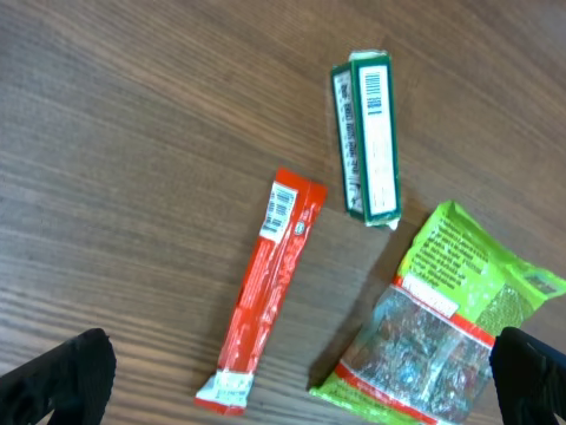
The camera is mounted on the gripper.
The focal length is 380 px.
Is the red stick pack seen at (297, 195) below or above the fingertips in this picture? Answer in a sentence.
In the picture, the red stick pack seen at (297, 195) is above the fingertips.
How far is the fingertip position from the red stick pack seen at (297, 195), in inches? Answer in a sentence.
The red stick pack seen at (297, 195) sits 5.9 inches from the gripper's fingertips.
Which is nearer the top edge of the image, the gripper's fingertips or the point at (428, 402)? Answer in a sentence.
The gripper's fingertips are nearer the top of the image than the point at (428, 402).
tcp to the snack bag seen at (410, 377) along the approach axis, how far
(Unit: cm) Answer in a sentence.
The forward offset of the snack bag seen at (410, 377) from the gripper's fingertips along the gripper's pointing direction is 12.2 centimeters.
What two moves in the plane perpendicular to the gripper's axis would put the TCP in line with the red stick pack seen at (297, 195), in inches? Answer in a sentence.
The alignment correction needed for the red stick pack seen at (297, 195) in the gripper frame is 0.2 inches left and 0.9 inches down.
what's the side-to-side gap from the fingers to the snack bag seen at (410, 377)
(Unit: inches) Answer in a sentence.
For the fingers to line up with the snack bag seen at (410, 377), the hand should shift 3.0 inches right.
